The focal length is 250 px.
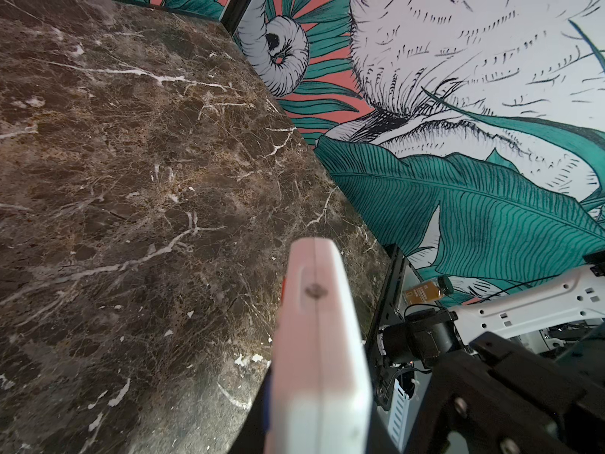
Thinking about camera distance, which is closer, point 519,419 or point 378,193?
point 519,419

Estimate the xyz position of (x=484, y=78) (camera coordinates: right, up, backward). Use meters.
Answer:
(0.368, 0.281, -0.492)

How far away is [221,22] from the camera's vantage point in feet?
2.149

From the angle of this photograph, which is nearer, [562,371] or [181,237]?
[562,371]

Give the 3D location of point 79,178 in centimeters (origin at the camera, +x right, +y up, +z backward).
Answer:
(-24.5, 5.0, -28.6)

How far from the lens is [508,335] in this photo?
14.36 inches

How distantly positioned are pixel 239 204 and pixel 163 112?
17.4 centimetres

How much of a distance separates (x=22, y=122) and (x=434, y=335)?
58.0 cm

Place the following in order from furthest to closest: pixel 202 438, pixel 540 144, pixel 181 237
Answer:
pixel 540 144
pixel 181 237
pixel 202 438

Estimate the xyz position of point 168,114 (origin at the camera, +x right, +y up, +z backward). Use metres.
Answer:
(-0.209, 0.165, -0.400)

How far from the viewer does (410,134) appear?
600mm

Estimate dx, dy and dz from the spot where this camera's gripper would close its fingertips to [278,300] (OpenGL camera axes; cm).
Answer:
(-3.9, -5.6, -29.6)

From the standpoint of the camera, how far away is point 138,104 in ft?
1.221

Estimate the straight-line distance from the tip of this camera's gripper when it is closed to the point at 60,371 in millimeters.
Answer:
247

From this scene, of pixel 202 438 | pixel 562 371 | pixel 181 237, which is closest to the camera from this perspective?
pixel 562 371

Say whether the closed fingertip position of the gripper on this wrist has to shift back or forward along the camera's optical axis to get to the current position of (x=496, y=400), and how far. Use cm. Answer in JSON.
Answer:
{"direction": "back", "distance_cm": 2.5}

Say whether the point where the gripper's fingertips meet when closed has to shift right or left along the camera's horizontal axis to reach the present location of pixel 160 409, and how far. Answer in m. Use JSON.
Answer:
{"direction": "left", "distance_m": 0.047}

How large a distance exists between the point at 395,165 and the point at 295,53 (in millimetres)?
374

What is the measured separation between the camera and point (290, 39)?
2.081 feet

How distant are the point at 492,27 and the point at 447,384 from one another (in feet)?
2.044

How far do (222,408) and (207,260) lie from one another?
0.526 ft

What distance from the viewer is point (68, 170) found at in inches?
11.14

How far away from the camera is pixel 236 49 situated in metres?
0.617

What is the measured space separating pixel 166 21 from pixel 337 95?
38.7 cm

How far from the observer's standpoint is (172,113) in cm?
40.8

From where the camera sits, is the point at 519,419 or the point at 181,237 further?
the point at 181,237

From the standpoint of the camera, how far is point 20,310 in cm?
22.0
